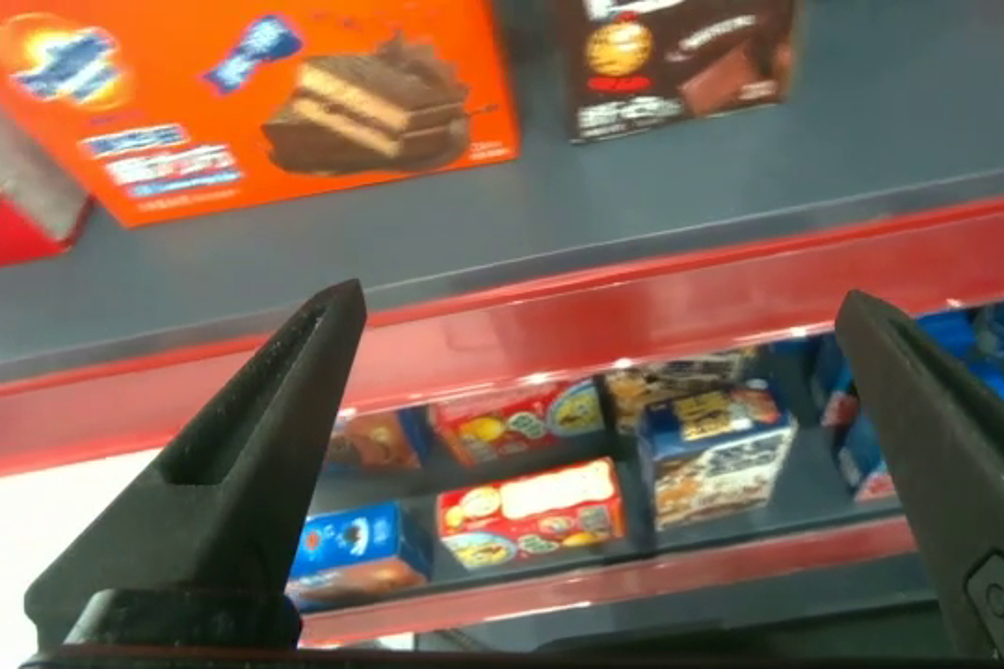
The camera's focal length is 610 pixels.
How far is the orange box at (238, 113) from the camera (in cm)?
22.1
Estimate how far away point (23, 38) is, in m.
0.20
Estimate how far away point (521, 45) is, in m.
0.29
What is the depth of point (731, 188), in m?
0.23
